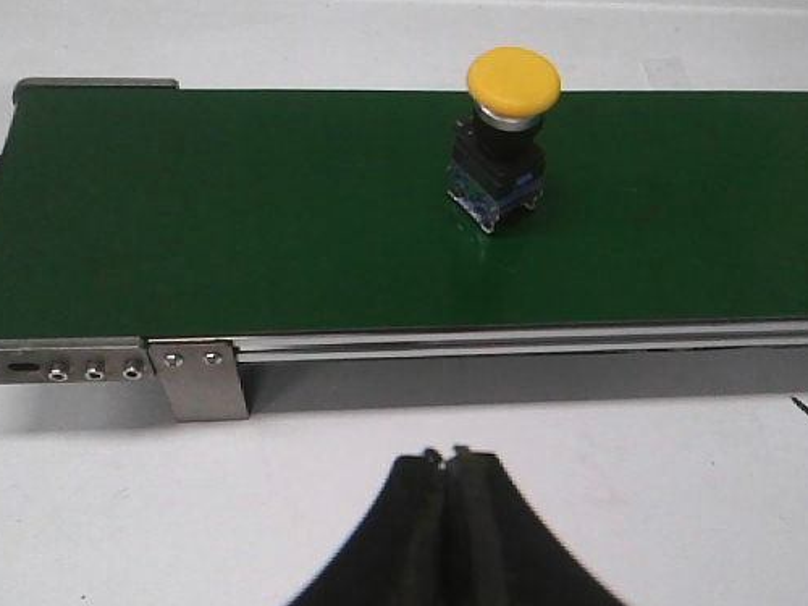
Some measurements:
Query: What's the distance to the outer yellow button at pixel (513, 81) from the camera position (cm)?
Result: around 31.5 cm
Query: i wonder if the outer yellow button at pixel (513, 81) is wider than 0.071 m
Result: no
